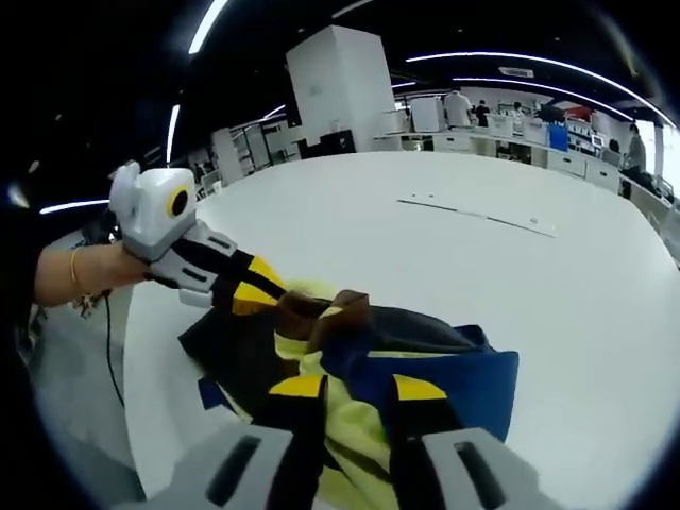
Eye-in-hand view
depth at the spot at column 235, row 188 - 1148 millimetres
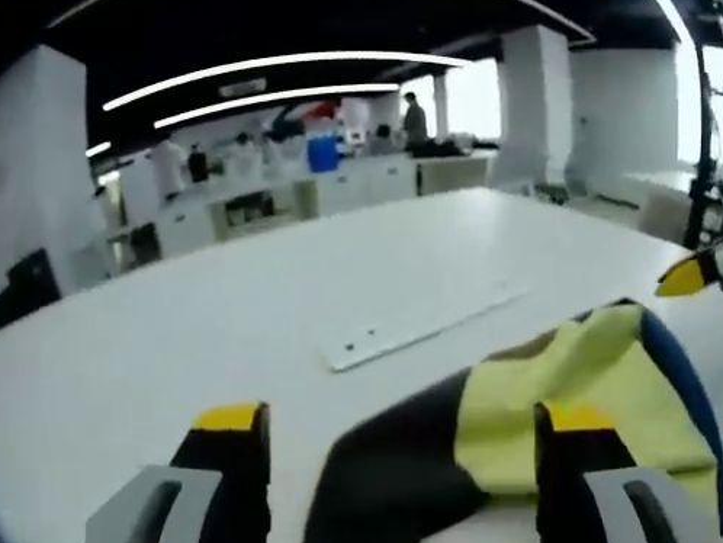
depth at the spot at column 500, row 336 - 302 millimetres
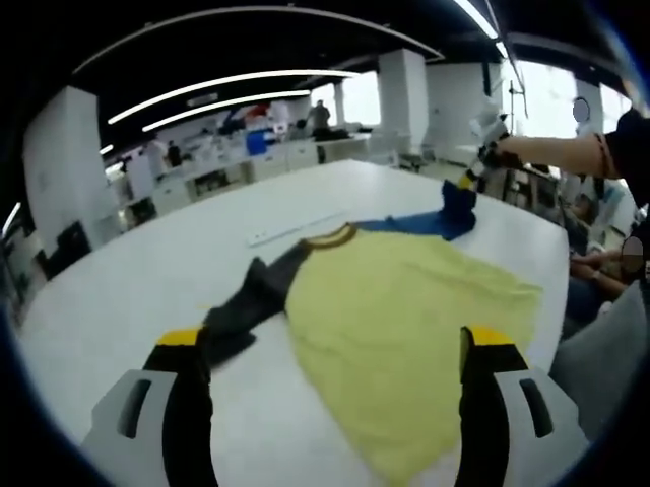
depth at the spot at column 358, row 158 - 2566 millimetres
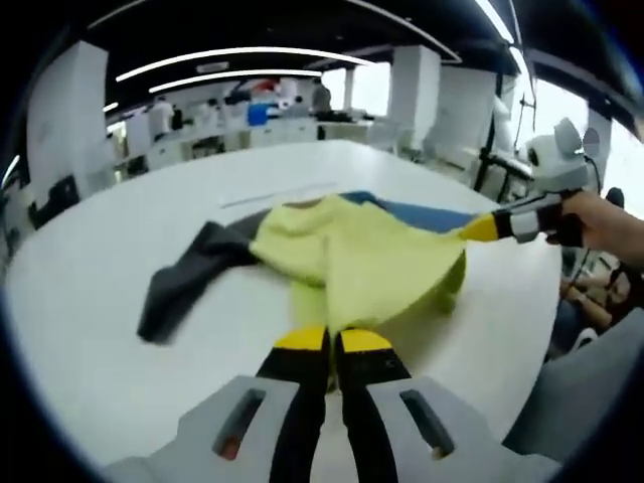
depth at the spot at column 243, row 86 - 4574 millimetres
